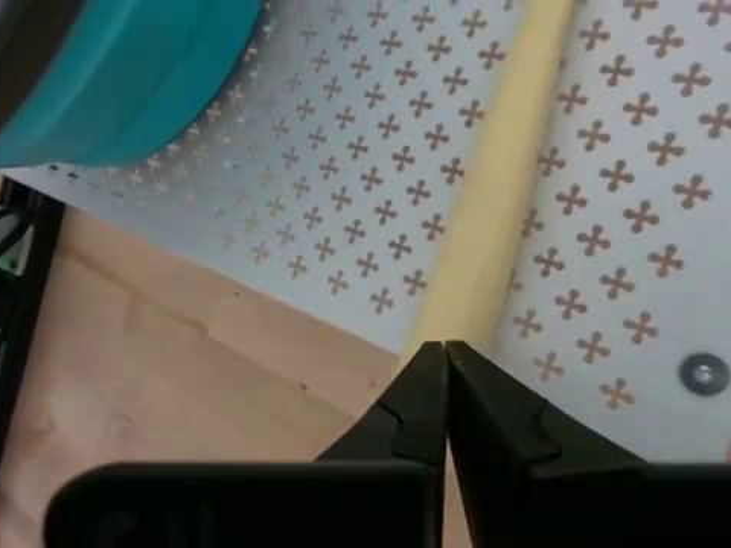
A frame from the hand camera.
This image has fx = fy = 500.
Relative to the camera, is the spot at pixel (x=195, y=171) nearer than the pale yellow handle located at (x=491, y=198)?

no

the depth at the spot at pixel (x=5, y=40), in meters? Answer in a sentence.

In camera coordinates, the spot at pixel (x=5, y=40) has a depth of 0.095 meters.

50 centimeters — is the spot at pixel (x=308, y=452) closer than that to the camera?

yes

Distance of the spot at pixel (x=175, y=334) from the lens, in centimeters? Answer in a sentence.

The z-distance from the camera to the spot at pixel (x=175, y=334) is 38.1 centimeters.

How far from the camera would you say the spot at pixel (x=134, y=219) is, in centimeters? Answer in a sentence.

Measured from the camera, the spot at pixel (x=134, y=219) is 19.7 centimeters away.

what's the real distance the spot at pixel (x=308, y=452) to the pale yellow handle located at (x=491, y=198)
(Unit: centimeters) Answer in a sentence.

The 3D distance between the spot at pixel (x=308, y=452) and the pale yellow handle located at (x=491, y=198) comes to 24.8 centimeters.

